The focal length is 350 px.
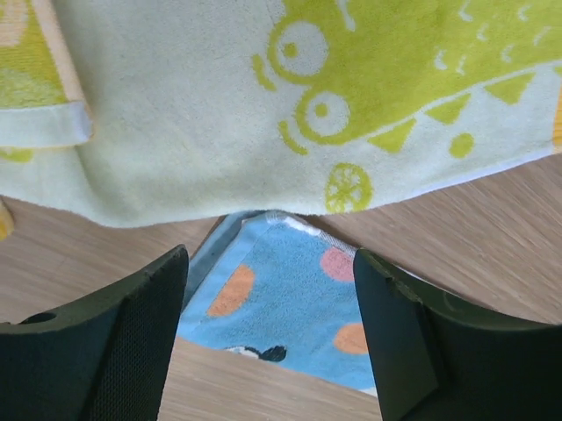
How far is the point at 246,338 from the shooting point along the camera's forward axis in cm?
26.0

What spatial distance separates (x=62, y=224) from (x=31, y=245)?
2.9 centimetres

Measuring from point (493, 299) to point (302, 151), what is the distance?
213mm

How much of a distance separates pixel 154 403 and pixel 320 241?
145mm

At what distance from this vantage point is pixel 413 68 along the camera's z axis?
6.84 inches

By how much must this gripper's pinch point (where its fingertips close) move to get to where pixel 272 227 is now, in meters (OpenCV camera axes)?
(-0.002, -0.009, 0.063)

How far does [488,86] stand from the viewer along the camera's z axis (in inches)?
7.14

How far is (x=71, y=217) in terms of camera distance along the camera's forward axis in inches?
8.38

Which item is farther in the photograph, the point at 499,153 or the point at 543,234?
the point at 543,234

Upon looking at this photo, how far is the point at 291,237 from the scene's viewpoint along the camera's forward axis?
0.222m

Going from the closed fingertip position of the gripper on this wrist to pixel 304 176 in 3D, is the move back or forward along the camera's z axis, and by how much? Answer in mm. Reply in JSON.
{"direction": "forward", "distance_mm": 45}

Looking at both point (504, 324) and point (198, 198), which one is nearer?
point (504, 324)

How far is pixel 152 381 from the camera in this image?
0.331 ft

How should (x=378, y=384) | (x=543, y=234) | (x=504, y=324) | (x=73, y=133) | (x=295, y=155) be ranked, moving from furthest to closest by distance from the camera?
(x=543, y=234) > (x=295, y=155) > (x=73, y=133) > (x=378, y=384) > (x=504, y=324)

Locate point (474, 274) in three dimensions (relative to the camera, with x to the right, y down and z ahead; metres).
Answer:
(0.149, 0.048, 0.264)

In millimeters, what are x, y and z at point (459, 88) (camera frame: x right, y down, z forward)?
(94, -66, 181)

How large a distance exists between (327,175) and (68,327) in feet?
0.502

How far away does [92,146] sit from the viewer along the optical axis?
18.0 cm

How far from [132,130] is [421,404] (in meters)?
0.172

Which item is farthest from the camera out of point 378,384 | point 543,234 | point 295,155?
point 543,234

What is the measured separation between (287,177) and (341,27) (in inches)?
3.12

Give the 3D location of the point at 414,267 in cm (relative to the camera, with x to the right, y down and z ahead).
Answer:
(9.9, 4.1, 25.5)

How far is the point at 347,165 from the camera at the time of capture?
0.649 feet

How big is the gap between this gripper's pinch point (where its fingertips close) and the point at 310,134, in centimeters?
7.5

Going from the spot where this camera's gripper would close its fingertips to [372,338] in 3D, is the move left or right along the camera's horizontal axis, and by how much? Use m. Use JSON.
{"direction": "right", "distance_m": 0.036}

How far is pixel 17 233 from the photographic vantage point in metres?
0.217
